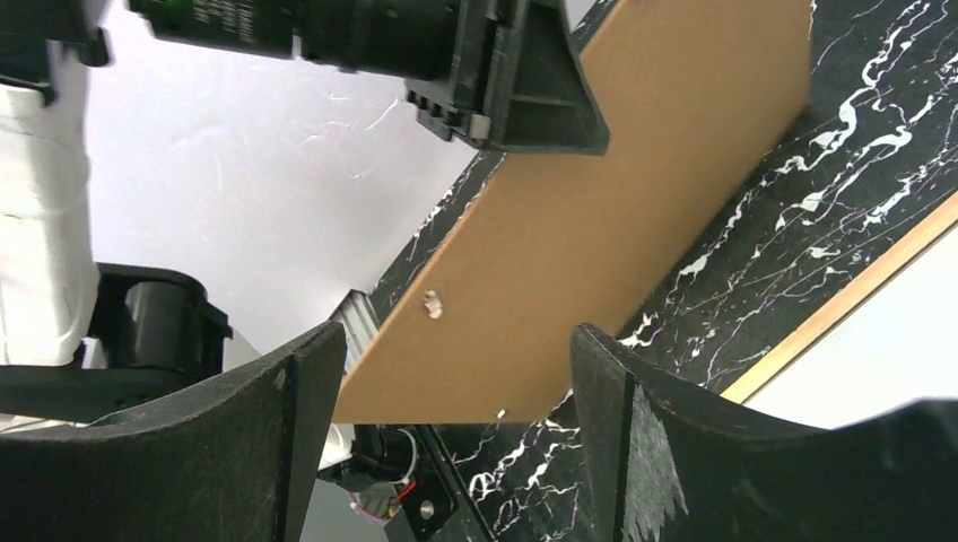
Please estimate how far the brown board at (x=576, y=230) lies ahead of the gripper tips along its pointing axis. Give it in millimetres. 146 millimetres
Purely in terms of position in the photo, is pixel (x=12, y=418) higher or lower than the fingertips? lower
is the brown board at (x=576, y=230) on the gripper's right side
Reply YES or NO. YES
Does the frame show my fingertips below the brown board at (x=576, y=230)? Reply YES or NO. YES
